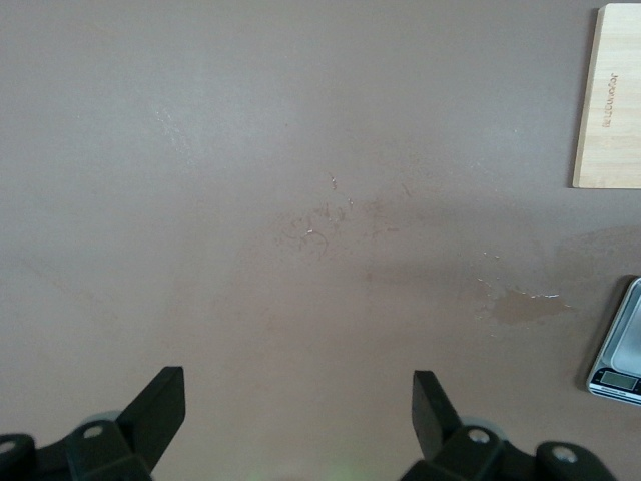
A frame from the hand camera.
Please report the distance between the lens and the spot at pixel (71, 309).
Estimated at 61.8 cm.
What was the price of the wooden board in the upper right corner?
The photo cannot show its price.
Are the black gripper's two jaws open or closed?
They are open.
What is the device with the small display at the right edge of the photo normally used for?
Weighing items
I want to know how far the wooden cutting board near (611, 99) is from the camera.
53.4 cm.
